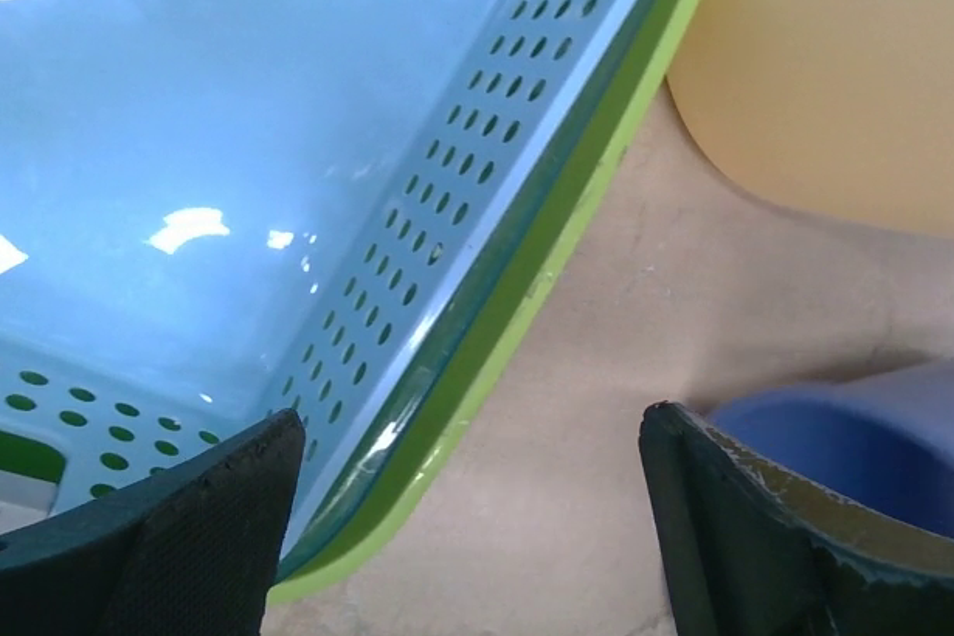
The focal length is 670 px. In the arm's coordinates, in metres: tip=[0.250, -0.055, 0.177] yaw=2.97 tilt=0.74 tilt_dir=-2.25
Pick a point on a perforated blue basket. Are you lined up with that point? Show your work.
Perforated blue basket: pixel (205, 127)
Going straight down, the gripper lands at: (412, 352)
Offset right in the image ≈ -0.051 m
Offset up in the image ≈ 0.068 m
Image right, in the arm's axes = (cos(yaw), sin(yaw)) = (cos(2.97), sin(2.97)) = (-0.985, 0.171)
Image up, in the arm's axes = (-sin(yaw), cos(yaw)) = (-0.171, -0.985)
Move = offset right × image right + offset up × image up = -0.051 × (-0.985, 0.171) + 0.068 × (-0.171, -0.985) = (0.039, -0.076) m
Goal = tip + move = (0.250, -0.055) + (0.039, -0.076) = (0.289, -0.131) m
Distance to move = √(0.039² + (-0.076)²) = 0.085 m
Lined up (within 0.02 m)? 0.085 ≥ 0.02, so no
